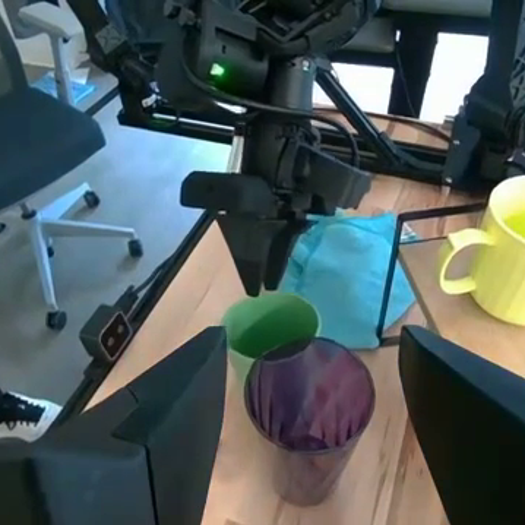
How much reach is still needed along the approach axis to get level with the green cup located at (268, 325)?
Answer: Roughly 281 mm.
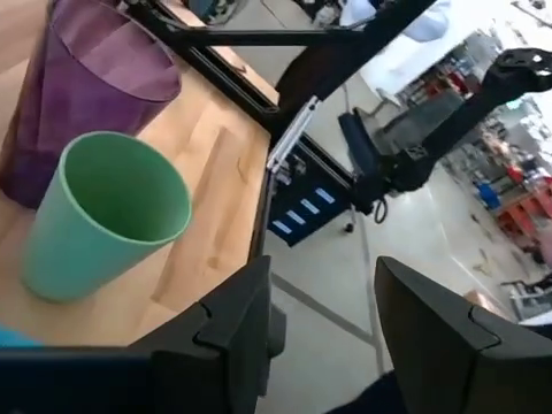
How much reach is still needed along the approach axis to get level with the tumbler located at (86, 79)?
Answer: Roughly 138 mm.
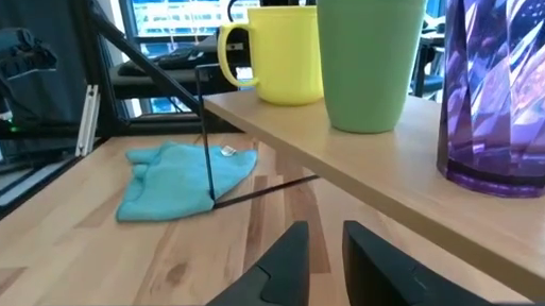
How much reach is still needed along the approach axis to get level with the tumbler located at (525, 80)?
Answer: Roughly 54 mm.
